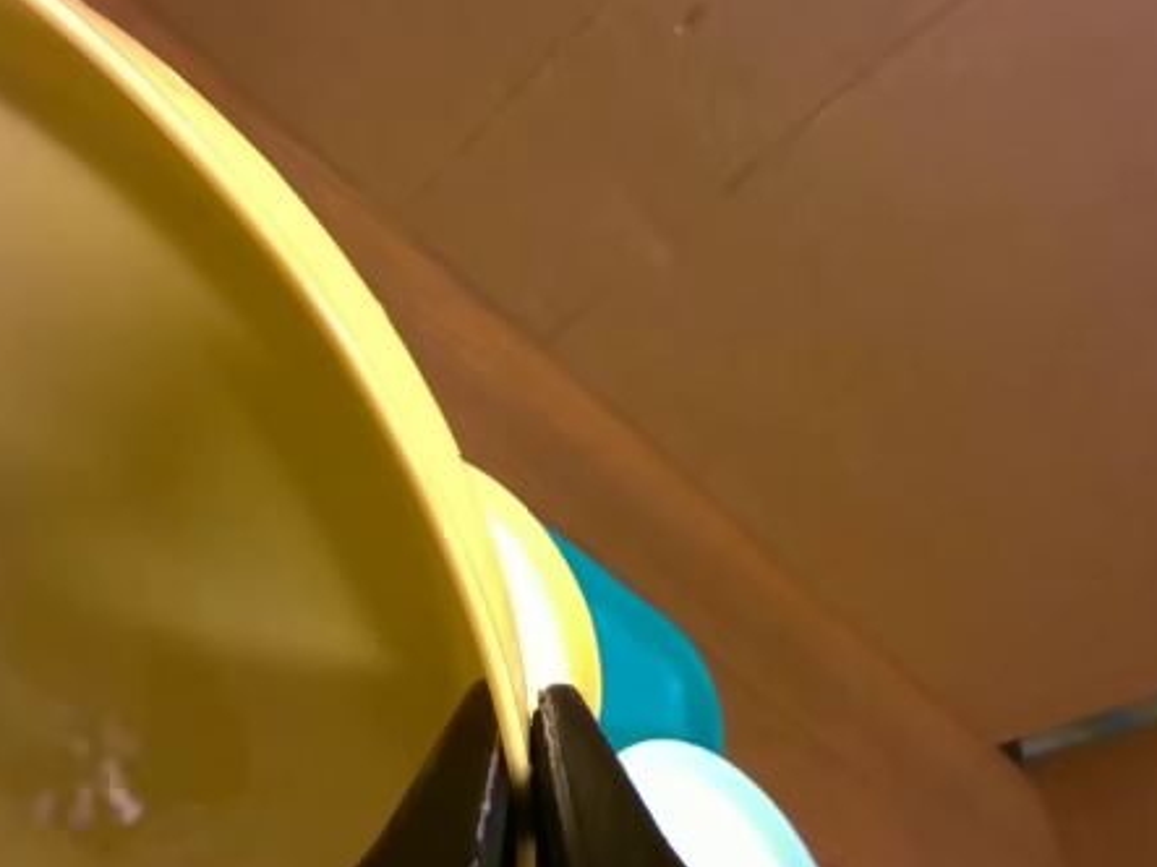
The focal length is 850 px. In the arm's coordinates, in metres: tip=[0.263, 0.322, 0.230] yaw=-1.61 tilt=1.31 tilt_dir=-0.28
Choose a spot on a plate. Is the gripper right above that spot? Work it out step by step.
Plate: at (6, 479)
Going straight down, the gripper lands at: (358, 809)
Error right in the picture ~ -0.055 m
Error up in the picture ~ 0.031 m
Picture right, in the arm's axes = (cos(yaw), sin(yaw)) = (cos(-1.61), sin(-1.61)) = (-0.039, -0.999)
Picture up, in the arm's axes = (-sin(yaw), cos(yaw)) = (0.999, -0.039)
Move = error right * picture right + error up * picture up = -0.055 * (-0.039, -0.999) + 0.031 * (0.999, -0.039) = (0.033, 0.054) m
New position = tip + move = (0.263, 0.322) + (0.033, 0.054) = (0.296, 0.376) m
Length of the move = sqrt(0.033**2 + 0.054**2) = 0.063 m
Lined up (within 0.02 m)? 0.063 >= 0.02, so no
